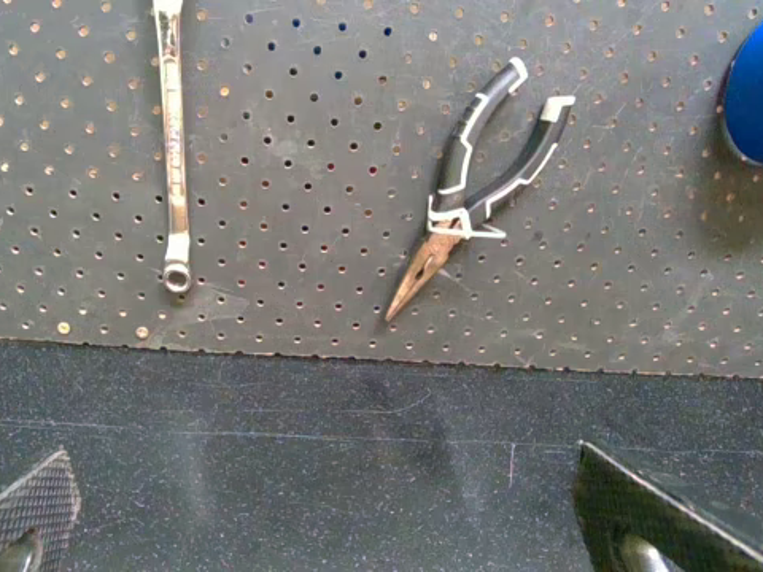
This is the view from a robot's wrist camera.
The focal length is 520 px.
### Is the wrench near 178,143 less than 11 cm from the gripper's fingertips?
no

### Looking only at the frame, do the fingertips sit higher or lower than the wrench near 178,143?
lower

